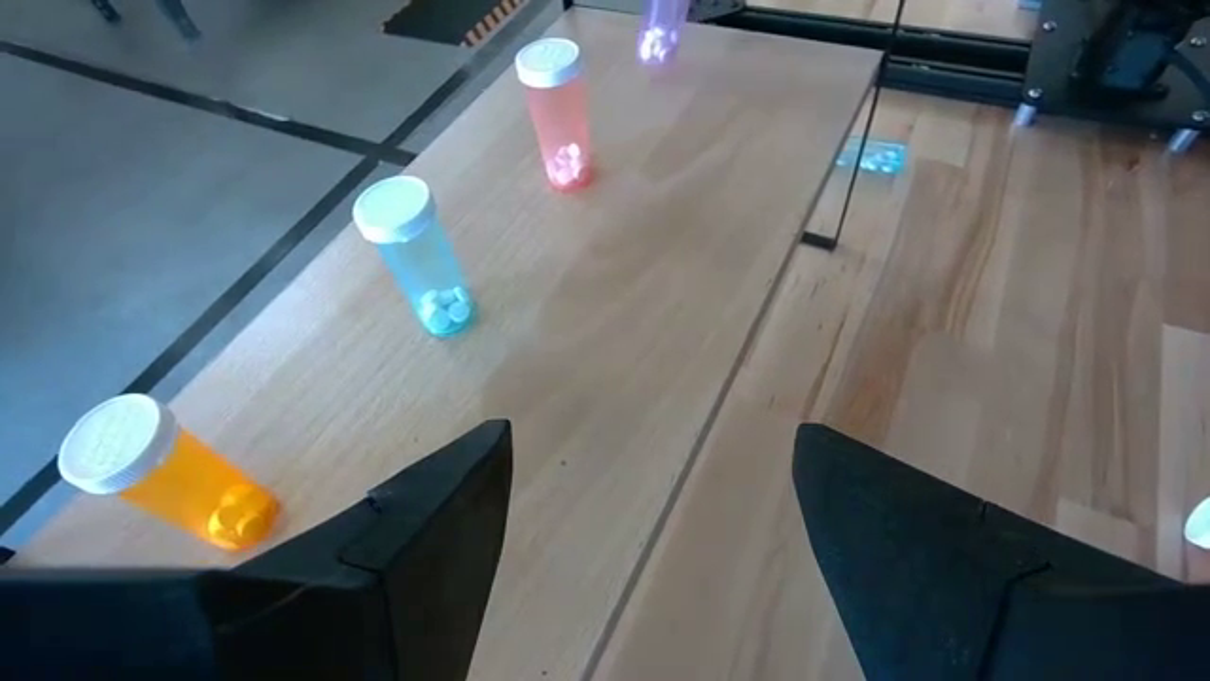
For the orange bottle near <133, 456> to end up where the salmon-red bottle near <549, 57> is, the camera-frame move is 3.9 inches right, 5.7 inches up and 3.5 inches forward.
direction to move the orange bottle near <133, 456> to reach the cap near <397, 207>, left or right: right
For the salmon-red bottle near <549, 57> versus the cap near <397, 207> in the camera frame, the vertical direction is up.
